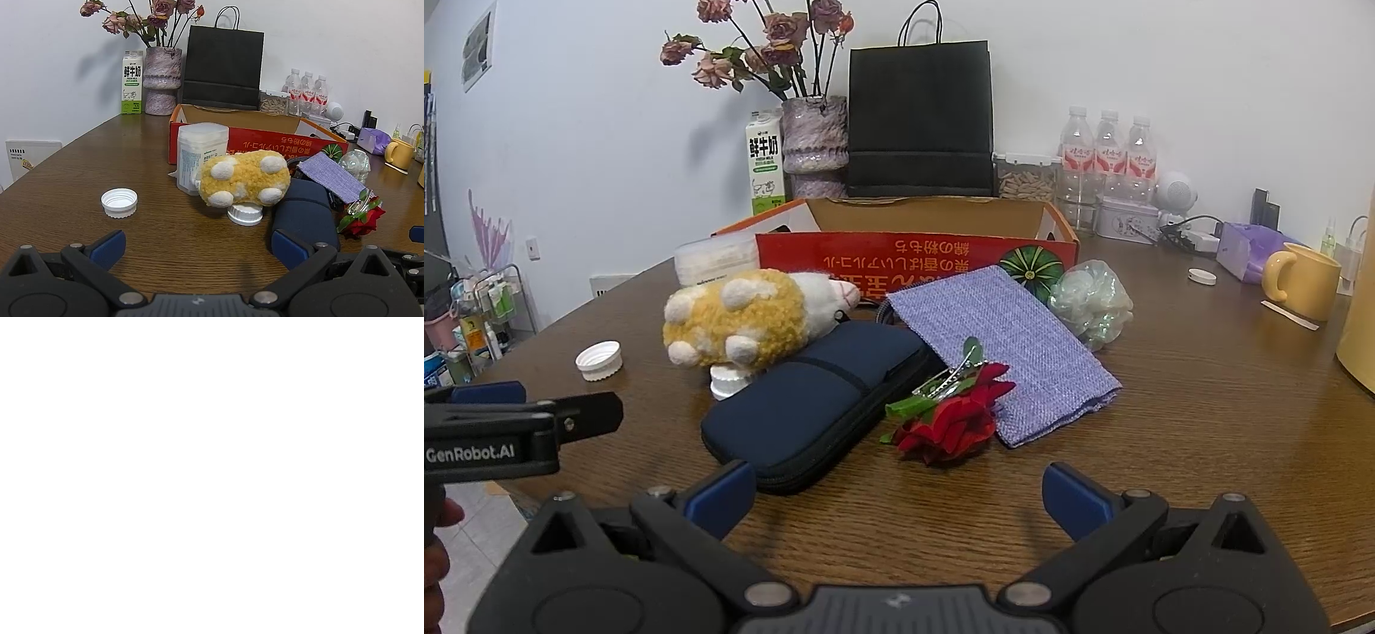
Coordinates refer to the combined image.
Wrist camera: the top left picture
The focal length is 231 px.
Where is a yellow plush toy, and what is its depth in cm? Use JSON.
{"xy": [244, 182], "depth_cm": 23.0}
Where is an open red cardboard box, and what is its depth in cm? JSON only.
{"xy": [263, 141], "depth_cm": 35.7}
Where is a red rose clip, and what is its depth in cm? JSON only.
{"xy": [360, 219], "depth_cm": 21.1}
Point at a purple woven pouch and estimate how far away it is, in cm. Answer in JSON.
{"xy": [331, 175], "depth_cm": 31.2}
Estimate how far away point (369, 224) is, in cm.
20.2
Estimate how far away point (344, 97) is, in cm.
81.0
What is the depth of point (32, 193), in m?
0.260
